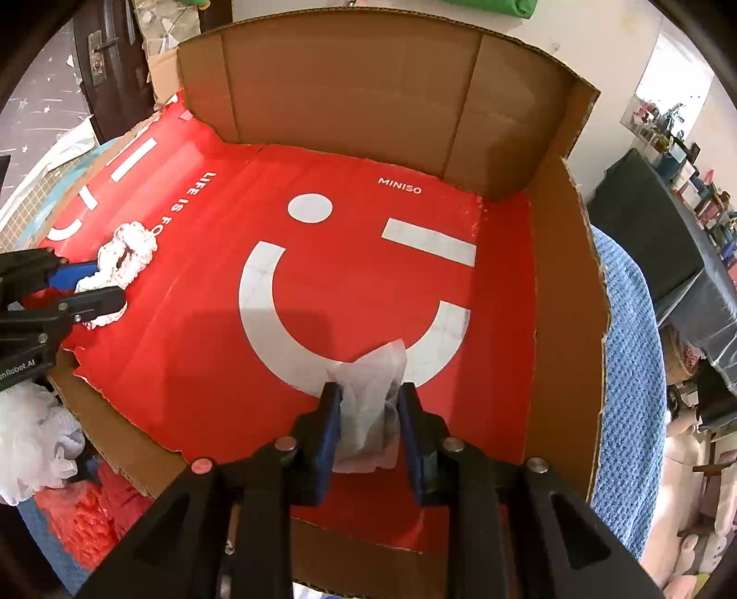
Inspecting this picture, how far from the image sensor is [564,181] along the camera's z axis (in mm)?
121

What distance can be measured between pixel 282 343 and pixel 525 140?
0.214 metres

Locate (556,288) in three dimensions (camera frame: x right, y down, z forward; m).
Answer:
(0.091, -0.015, 0.115)

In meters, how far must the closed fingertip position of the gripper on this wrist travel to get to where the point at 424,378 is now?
0.029

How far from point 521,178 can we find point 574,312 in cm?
14.2

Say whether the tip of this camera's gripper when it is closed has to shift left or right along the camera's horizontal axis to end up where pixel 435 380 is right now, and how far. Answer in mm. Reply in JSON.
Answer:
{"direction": "right", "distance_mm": 33}

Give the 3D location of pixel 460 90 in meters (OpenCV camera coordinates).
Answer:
(0.064, -0.160, 0.140)

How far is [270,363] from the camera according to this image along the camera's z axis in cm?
13.5

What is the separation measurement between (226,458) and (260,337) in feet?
0.214

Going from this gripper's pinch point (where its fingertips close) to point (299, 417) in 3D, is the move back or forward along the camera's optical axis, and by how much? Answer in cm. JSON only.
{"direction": "back", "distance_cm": 3.6}

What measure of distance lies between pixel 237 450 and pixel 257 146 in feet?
0.868

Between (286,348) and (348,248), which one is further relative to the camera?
(348,248)

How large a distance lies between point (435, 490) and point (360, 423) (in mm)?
54

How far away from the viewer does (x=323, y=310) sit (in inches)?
6.01

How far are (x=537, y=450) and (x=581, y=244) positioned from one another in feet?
0.299

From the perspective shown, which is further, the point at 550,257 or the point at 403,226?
the point at 403,226

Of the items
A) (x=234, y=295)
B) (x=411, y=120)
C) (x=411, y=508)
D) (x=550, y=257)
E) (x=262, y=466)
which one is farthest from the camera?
(x=411, y=120)

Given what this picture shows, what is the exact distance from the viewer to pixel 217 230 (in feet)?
0.564

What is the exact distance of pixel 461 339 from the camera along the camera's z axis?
151 mm

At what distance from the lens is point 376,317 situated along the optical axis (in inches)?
6.06

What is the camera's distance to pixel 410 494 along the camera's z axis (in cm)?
10.9

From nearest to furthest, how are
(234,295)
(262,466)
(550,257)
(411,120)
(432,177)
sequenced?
(262,466) → (550,257) → (234,295) → (411,120) → (432,177)

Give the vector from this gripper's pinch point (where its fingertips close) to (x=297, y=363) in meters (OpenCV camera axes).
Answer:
(-0.037, -0.015, 0.007)

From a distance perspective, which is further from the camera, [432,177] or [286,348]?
[432,177]

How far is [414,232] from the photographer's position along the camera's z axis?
18.6 centimetres

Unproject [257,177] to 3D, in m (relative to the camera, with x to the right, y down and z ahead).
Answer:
(-0.093, -0.120, 0.202)

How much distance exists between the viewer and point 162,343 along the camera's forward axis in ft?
0.434
